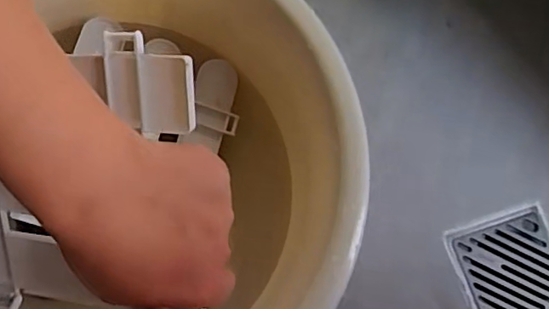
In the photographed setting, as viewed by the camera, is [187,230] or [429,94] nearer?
[187,230]

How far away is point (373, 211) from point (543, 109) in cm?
20.8

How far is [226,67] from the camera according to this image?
20.68 inches

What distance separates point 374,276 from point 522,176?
0.183m

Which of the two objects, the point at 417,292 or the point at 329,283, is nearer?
the point at 329,283

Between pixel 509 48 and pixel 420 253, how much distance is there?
0.780 feet

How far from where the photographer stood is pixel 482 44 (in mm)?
611

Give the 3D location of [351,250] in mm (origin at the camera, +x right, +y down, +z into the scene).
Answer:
(51, 64, 376)

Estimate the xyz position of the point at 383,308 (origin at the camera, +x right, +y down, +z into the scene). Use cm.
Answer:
(10.2, 14.5, 53.3)

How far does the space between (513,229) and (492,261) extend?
0.040 meters

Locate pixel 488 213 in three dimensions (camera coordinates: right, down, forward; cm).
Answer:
(21.0, 5.8, 56.9)

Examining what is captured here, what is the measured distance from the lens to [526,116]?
598 millimetres

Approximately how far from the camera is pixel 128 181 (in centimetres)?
23.4

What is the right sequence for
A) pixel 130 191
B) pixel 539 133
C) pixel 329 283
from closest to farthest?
pixel 130 191 < pixel 329 283 < pixel 539 133

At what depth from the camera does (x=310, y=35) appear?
1.347 feet

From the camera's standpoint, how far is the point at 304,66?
0.427m

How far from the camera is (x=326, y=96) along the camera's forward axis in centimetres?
41.0

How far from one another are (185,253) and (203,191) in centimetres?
3.0

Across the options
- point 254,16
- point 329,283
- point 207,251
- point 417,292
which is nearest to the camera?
point 207,251

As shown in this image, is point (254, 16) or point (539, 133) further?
point (539, 133)

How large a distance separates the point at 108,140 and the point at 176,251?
6.0 centimetres

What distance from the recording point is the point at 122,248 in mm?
233

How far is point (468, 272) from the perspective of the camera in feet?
1.801
